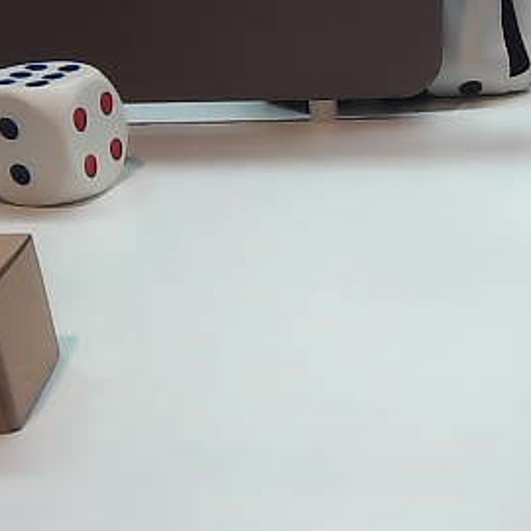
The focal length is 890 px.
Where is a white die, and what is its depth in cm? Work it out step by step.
Location: (48, 130)
Opposite edges: (46, 61), (46, 205)
Span in pixels = 205 - 61 = 144 px
Actual span ≈ 10.2 cm
Distance = focal length × actual span / span in pixels = 890 × 10.2 / 144 = 63.0 cm
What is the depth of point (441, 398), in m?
0.399
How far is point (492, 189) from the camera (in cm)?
61.2
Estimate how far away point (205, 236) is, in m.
0.563
